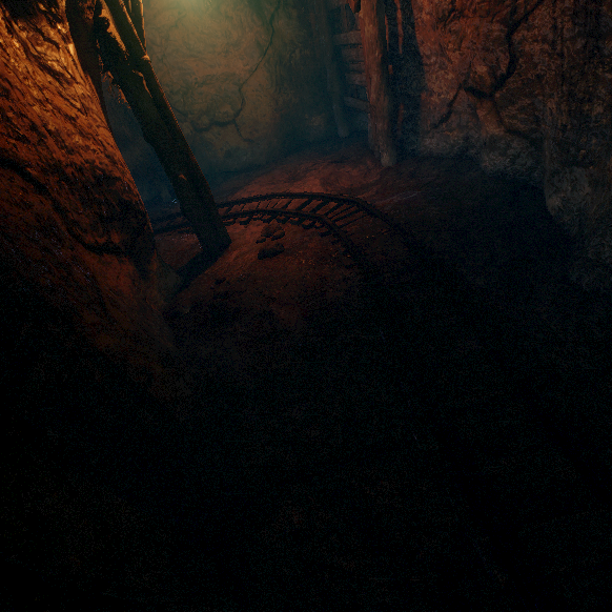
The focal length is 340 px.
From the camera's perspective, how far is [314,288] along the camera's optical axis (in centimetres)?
469

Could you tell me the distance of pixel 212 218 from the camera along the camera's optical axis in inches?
236

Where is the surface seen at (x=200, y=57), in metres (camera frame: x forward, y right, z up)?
(8.43, -2.69, 6.31)

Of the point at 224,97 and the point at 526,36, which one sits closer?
the point at 526,36

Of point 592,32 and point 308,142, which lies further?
point 308,142

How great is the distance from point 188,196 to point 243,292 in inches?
82.0

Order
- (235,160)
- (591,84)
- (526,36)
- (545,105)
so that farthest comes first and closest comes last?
(235,160) > (545,105) > (526,36) > (591,84)

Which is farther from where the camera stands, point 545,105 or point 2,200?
point 545,105

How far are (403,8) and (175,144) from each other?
4794 millimetres

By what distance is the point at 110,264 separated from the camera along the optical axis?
3.69 metres

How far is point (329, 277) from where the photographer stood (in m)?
4.75

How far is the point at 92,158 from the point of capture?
11.6ft

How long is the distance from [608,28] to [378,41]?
385 centimetres

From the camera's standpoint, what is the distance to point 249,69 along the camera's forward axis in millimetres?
8785

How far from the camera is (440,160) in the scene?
6.77 metres

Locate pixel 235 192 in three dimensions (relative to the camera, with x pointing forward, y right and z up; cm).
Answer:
(888, -191, 303)

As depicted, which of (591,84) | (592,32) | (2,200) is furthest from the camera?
(591,84)

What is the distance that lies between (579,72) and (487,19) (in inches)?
53.5

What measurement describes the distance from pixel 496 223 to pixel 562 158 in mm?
970

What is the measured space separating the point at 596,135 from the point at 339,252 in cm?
312

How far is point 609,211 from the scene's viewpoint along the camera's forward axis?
328cm

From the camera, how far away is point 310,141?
10.4 meters

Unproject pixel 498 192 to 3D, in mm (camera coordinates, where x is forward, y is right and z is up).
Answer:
(5276, 2949, 1753)
